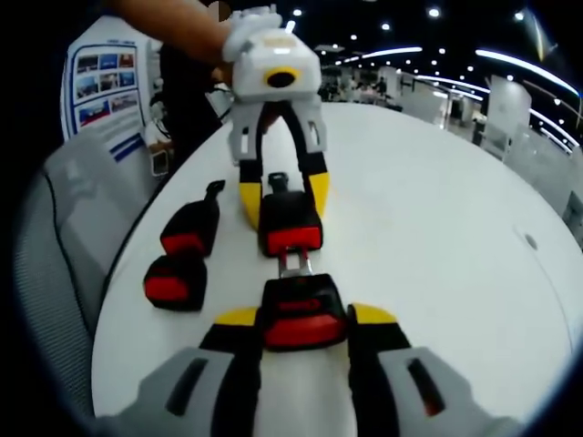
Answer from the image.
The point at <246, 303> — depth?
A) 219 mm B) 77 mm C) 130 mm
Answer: C
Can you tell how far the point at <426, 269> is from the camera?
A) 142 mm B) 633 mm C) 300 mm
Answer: A
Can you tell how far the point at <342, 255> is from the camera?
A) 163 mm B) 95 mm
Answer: A
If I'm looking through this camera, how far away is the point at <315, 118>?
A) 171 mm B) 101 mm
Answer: A
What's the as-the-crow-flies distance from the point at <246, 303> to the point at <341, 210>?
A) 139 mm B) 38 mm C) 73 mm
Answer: A
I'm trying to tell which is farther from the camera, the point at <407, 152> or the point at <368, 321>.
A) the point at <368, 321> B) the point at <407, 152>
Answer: B
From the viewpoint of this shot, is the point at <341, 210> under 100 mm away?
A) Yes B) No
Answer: B
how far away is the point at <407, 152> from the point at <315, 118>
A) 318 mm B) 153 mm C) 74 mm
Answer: A
